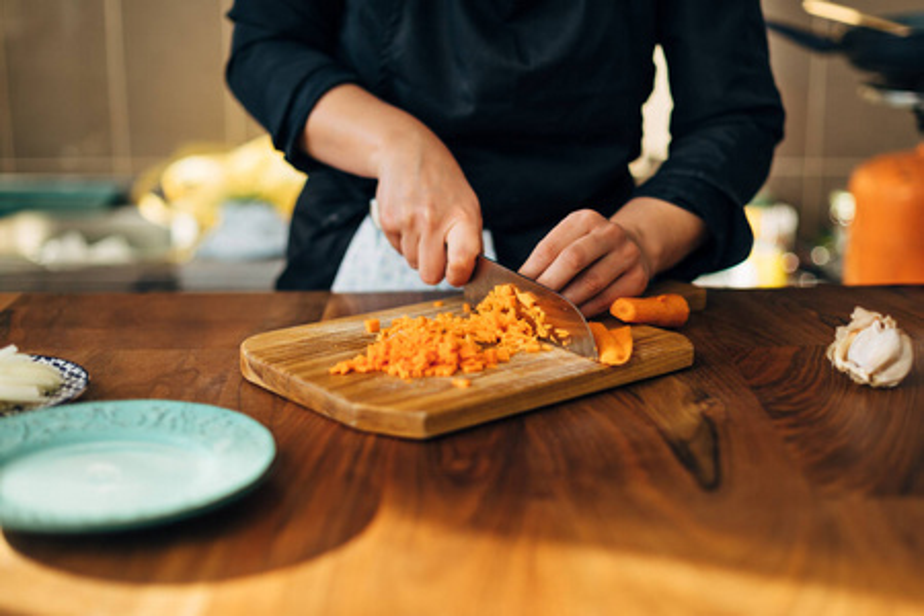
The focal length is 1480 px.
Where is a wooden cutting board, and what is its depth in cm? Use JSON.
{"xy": [438, 397], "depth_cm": 103.0}
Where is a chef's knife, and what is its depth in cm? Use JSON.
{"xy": [543, 298], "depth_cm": 116.8}
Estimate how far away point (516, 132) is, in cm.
141.9
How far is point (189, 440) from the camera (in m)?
0.944
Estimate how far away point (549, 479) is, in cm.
93.5
